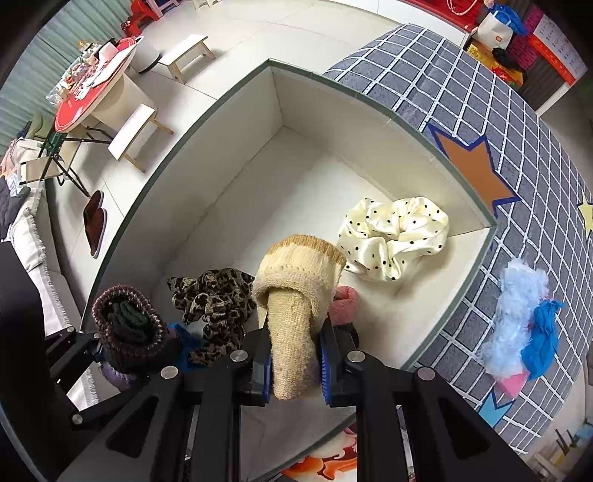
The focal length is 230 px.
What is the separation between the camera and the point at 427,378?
0.197 ft

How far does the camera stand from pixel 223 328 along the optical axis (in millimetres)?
173

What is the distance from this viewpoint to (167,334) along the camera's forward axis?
119mm

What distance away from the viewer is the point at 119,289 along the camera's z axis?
0.373ft

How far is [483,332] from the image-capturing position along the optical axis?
0.19 m

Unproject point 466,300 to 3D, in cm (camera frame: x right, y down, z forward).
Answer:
(18.1, 5.0, 19.5)

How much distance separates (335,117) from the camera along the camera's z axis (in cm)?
15.7

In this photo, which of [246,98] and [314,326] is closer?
[314,326]

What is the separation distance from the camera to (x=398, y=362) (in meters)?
0.12

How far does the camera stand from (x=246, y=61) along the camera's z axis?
2.925 feet

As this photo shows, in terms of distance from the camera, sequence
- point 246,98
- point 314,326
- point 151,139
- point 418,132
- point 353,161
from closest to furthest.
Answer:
1. point 314,326
2. point 418,132
3. point 246,98
4. point 353,161
5. point 151,139

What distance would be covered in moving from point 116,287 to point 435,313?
207 millimetres

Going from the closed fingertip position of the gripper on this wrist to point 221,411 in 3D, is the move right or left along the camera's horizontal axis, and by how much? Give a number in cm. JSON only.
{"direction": "left", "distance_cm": 2.3}

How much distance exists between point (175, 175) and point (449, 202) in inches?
8.00

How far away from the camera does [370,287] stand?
206mm

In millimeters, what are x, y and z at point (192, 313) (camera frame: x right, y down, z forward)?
(-84, 47, 162)

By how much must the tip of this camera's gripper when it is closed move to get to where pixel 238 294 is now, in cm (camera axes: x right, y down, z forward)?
(-5.8, 0.1, 7.4)

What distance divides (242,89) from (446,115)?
0.834 feet

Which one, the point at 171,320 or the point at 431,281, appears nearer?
the point at 431,281

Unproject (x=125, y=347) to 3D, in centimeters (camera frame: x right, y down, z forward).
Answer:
(-9.7, 5.2, 9.2)

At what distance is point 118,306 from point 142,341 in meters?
0.03

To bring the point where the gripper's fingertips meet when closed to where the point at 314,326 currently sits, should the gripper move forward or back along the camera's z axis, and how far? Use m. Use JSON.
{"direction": "back", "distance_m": 0.038}

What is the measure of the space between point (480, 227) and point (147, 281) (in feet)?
0.99

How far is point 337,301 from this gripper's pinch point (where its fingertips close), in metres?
0.05

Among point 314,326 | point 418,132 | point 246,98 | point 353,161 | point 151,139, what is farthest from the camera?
point 151,139

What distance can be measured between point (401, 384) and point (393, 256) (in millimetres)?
94

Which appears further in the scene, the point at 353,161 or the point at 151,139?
the point at 151,139
